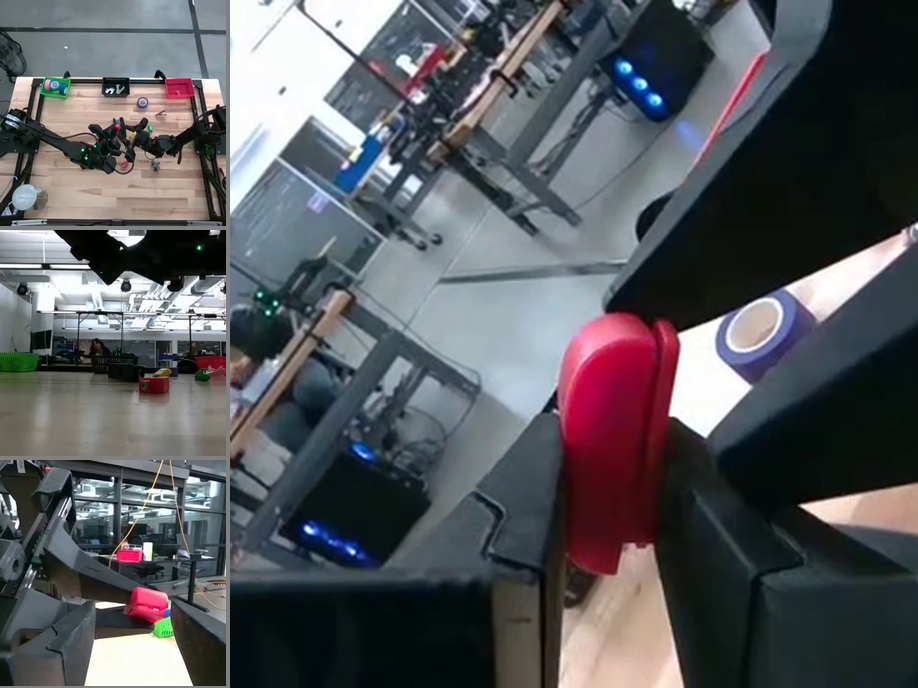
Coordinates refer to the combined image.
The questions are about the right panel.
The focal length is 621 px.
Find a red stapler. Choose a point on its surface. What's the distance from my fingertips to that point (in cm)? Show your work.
Where the fingertips would meet: pixel (610, 458), depth ≈ 11.0 cm
Red stapler: pixel (611, 469), depth ≈ 8.9 cm
Ahead = object depth - fingertip depth = 8.9 - 11.0 = -2.1 cm
Right of the fingertips ≈ -0.2 cm
Down from the fingertips ≈ -0.2 cm
Straight-line distance = √(ahead² + right² + down²) = √((-2.1)² + (-0.2)² + (-0.2)²) = 2.1 cm
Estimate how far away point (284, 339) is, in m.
3.42
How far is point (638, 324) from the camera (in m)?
0.09
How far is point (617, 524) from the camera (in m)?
0.09
